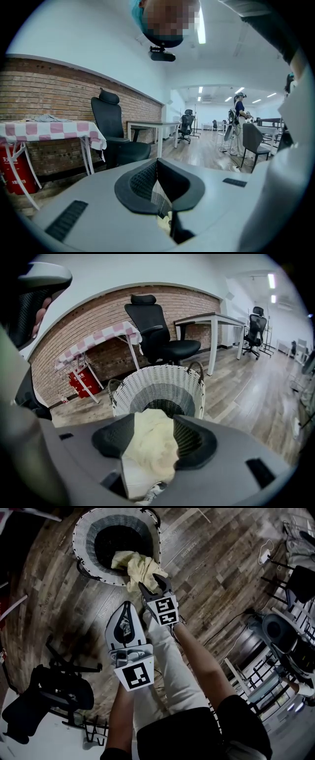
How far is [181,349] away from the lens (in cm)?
50.2

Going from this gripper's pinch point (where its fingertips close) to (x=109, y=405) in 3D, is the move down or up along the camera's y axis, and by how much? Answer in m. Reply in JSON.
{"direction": "down", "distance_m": 0.240}

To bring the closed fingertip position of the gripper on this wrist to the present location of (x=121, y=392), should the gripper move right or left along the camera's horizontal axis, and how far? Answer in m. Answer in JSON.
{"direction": "left", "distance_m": 0.142}

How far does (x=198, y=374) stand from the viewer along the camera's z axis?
917mm

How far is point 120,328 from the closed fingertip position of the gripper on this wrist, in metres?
0.62

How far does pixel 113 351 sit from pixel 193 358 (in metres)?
1.42

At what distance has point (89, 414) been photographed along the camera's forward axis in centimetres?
72.3

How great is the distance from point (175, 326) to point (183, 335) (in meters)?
0.48

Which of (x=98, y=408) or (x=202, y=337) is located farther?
(x=202, y=337)

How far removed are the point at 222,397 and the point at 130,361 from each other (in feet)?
4.24

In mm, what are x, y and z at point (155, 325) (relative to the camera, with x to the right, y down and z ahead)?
(22, -629, 730)

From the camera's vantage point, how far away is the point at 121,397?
0.32m

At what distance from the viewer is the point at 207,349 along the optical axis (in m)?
1.48

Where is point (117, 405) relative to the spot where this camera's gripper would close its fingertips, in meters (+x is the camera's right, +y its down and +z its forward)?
(-0.131, 0.037, 0.153)

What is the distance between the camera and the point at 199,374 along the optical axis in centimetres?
92.1

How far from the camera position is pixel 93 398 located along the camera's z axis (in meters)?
0.81

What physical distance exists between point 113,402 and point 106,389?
3.581 ft

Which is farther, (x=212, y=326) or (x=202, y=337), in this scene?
(x=202, y=337)

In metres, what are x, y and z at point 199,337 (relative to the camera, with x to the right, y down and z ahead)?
(0.968, -0.917, 1.284)

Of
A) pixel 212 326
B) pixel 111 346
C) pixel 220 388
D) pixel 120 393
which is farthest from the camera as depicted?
pixel 111 346

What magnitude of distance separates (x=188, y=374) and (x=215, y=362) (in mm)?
1155

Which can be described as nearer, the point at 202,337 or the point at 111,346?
the point at 111,346

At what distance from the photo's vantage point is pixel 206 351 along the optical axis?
150.6cm

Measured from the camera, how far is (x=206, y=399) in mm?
607

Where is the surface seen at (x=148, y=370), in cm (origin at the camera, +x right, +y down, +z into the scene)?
(-3.5, -6.5, 46.7)

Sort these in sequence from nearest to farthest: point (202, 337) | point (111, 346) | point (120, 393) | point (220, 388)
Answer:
point (120, 393)
point (220, 388)
point (111, 346)
point (202, 337)

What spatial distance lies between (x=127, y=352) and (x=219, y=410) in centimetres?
132.9
